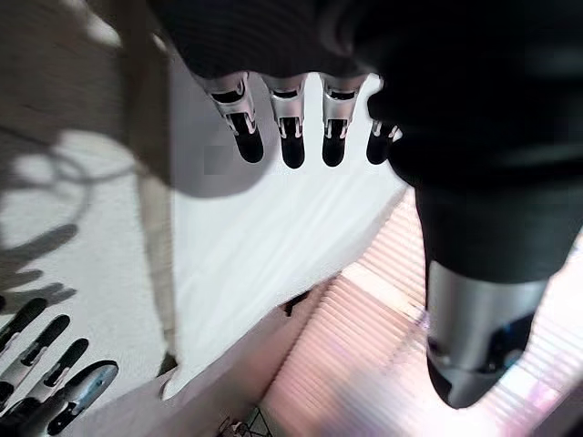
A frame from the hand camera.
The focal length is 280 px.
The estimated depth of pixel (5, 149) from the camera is 196 millimetres.
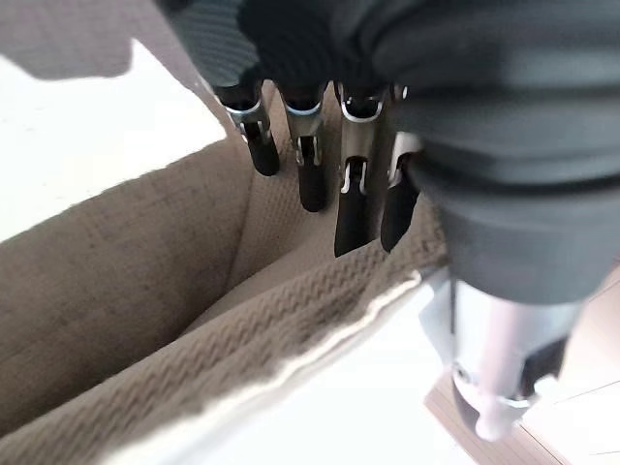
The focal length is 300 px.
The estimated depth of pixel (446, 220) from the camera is 65 millimetres.
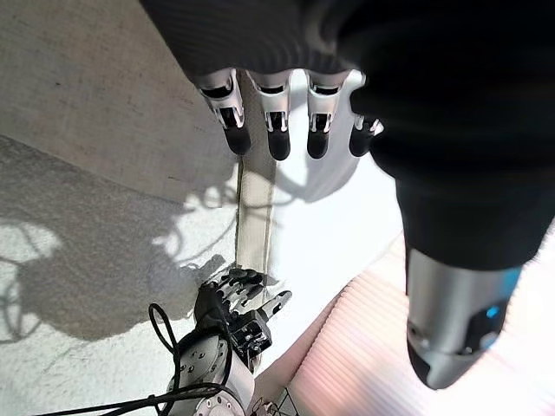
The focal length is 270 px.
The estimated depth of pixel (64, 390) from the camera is 334 millimetres.
